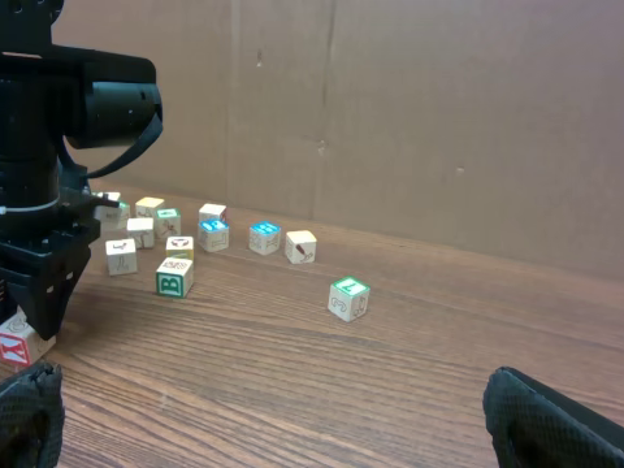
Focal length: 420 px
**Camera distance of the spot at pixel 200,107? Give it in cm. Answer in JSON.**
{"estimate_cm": 64.2}

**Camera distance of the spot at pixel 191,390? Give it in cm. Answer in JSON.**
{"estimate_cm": 32.6}

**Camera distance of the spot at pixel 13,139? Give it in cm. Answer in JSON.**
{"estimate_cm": 25.1}

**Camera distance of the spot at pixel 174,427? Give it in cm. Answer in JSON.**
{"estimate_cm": 29.5}

